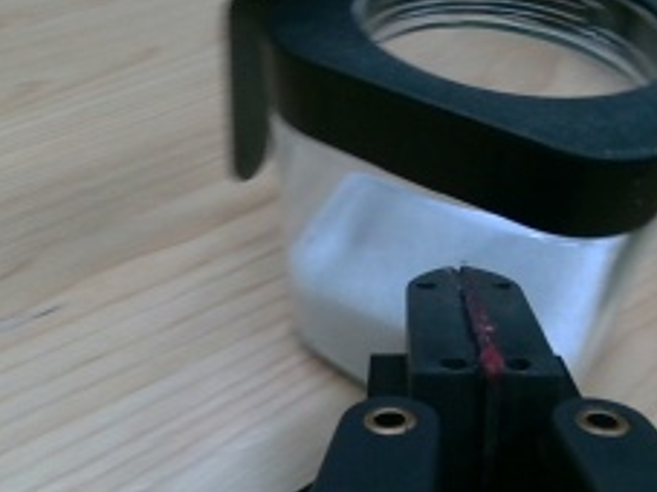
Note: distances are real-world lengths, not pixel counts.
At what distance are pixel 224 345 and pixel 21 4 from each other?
0.738 ft

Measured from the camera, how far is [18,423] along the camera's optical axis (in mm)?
147

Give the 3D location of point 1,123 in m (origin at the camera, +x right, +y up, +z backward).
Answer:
(-0.113, 0.043, -0.236)

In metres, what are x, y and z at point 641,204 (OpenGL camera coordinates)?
(0.049, 0.007, -0.094)

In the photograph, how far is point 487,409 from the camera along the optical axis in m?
0.076

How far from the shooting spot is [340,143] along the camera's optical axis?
0.113 metres

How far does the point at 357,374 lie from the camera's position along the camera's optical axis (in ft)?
0.496

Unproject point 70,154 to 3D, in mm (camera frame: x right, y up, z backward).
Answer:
(-85, 30, -222)

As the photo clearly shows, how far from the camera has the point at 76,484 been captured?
13.6 cm

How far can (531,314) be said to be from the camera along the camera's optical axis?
0.091 meters

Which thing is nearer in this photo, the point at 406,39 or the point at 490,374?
the point at 490,374

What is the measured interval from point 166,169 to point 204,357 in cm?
8.0

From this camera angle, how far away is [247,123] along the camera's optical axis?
0.545 feet

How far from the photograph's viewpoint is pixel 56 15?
0.298 m

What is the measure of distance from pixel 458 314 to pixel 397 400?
0.076 ft

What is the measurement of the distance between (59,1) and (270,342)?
226 millimetres

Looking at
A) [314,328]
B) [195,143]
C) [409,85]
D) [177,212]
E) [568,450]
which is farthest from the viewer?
[195,143]

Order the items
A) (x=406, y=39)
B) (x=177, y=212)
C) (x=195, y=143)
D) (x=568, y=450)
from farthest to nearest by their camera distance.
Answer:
(x=195, y=143)
(x=177, y=212)
(x=406, y=39)
(x=568, y=450)

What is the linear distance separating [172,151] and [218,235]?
47 millimetres

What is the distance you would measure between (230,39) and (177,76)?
118 mm

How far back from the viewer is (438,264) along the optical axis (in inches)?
4.49

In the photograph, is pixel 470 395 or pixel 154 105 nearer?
pixel 470 395

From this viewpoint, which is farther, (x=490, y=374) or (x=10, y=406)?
(x=10, y=406)
